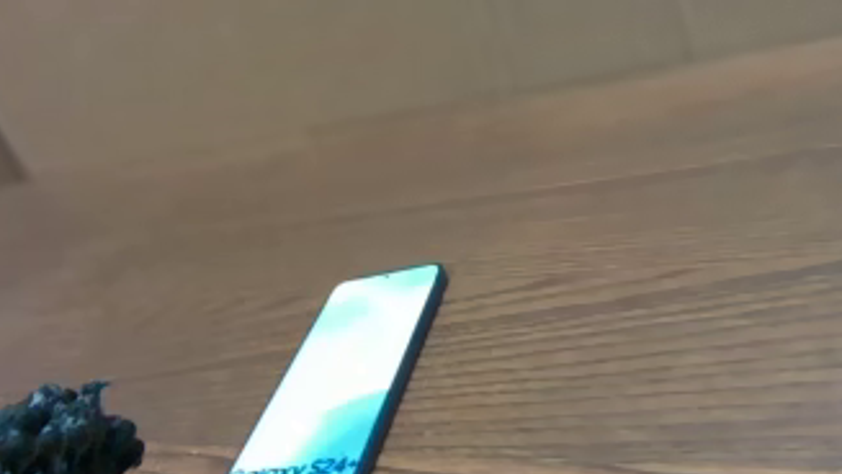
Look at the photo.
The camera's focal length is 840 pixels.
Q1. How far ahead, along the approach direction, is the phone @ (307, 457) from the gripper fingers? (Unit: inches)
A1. Roughly 8.3 inches ahead of the tips.

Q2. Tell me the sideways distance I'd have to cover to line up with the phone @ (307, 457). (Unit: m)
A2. 0.101 metres left to line up with the phone @ (307, 457).

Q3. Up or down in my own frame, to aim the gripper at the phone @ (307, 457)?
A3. In the gripper frame, pointing straight at the phone @ (307, 457) requires the gripper to move down.

